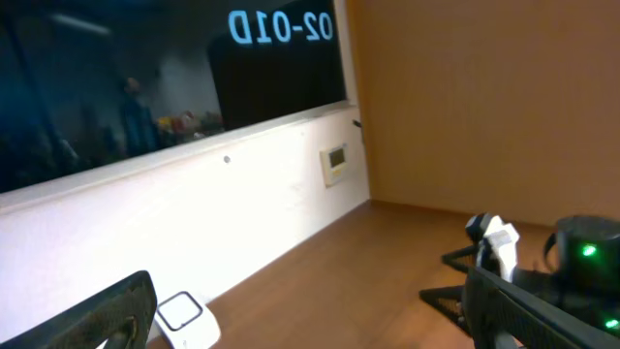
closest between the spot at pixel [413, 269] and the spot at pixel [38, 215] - The spot at pixel [38, 215].
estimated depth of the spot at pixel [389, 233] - 0.98 m.
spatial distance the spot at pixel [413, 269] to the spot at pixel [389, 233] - 0.20 m.
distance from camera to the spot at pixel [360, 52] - 1.09 m.
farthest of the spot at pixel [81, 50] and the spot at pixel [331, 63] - The spot at pixel [331, 63].
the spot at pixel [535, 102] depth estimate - 0.80 m.
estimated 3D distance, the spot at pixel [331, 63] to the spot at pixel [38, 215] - 0.91 m.
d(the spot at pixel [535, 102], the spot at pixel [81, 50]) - 1.05 m.
